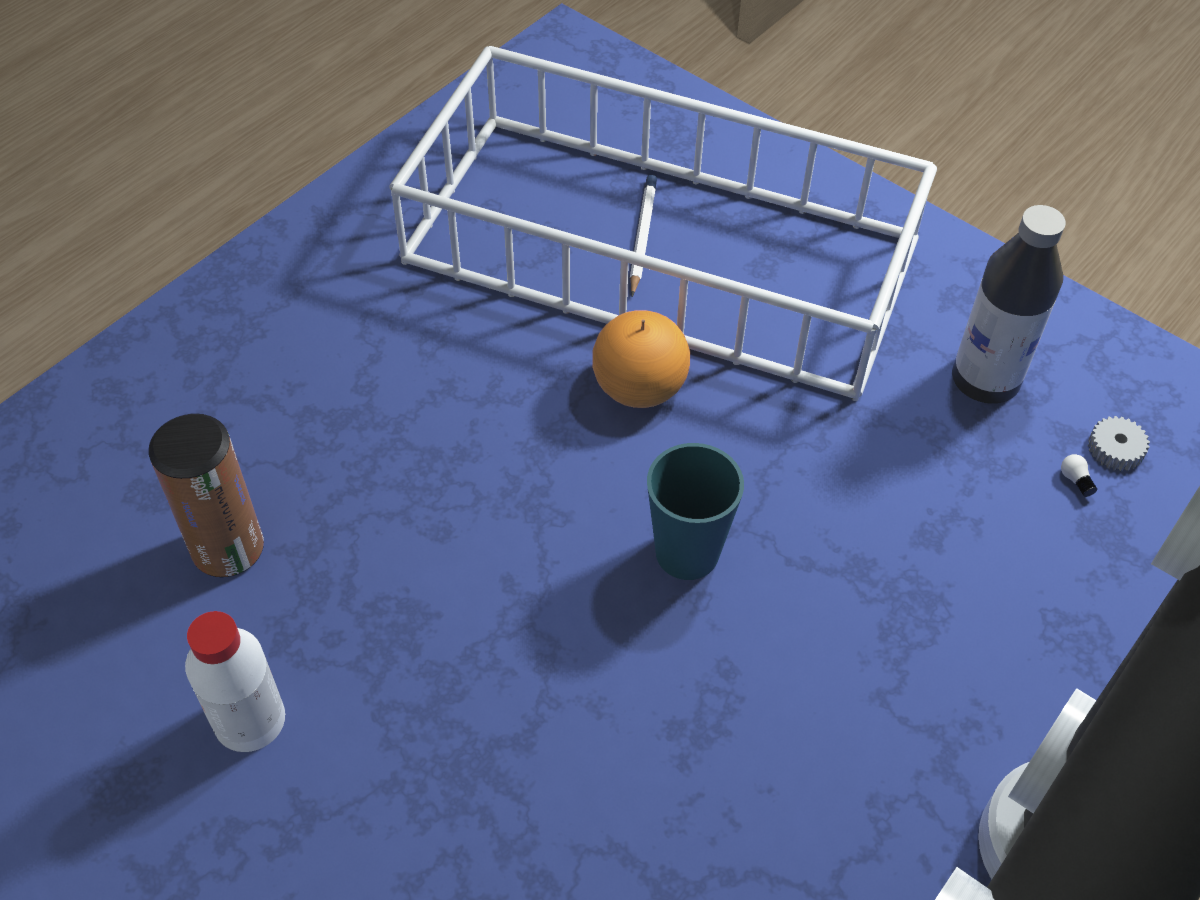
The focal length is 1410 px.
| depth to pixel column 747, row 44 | 2728 millimeters |
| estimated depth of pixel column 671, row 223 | 1249 millimeters |
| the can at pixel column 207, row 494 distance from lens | 944 millimeters |
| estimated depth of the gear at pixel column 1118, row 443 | 1094 millimeters |
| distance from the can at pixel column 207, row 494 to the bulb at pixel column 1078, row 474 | 639 millimeters |
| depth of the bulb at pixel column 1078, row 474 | 1074 millimeters |
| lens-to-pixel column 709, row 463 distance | 1001 millimeters |
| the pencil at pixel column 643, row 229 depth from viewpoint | 1231 millimeters |
